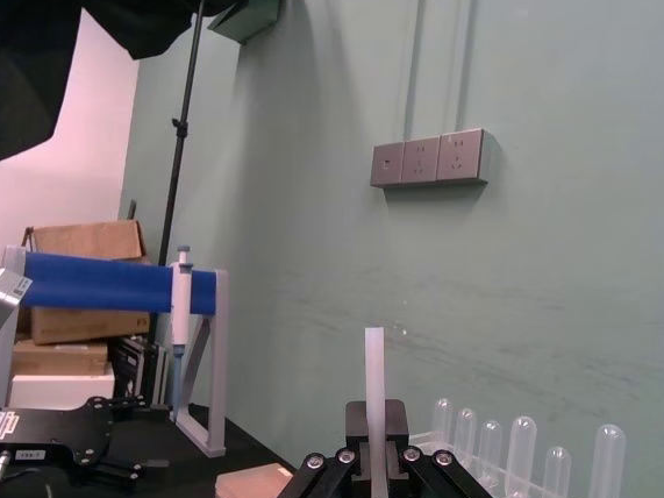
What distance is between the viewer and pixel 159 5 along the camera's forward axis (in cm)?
131.1

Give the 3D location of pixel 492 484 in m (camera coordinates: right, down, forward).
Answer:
(0.107, 0.157, 0.298)

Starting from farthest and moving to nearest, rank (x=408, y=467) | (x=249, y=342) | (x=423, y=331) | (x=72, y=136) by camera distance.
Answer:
(x=72, y=136) > (x=249, y=342) > (x=423, y=331) > (x=408, y=467)

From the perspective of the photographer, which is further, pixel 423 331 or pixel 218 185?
pixel 218 185

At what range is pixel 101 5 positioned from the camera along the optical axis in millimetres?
1250

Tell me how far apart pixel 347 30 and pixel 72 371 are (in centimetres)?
147.1

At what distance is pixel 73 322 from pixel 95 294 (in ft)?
4.400

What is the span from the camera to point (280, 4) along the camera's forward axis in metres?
1.481

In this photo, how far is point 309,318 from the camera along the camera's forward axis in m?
1.134

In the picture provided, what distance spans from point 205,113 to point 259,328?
3.211 feet

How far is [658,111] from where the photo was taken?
23.99 inches

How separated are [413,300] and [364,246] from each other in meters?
0.189

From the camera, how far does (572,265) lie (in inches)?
26.29

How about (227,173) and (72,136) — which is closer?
(227,173)

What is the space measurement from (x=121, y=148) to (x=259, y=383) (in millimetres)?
1927

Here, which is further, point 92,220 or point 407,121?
point 92,220

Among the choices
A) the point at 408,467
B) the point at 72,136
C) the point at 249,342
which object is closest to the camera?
the point at 408,467

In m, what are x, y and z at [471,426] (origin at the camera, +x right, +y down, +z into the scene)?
(0.098, 0.125, 0.318)

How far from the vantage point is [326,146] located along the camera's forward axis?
1.181 metres

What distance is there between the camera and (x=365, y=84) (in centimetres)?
109.6

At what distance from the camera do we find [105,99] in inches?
100.91

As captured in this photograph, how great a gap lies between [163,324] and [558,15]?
1.576 metres

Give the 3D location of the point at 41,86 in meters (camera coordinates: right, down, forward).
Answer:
(-0.743, -0.415, 1.187)
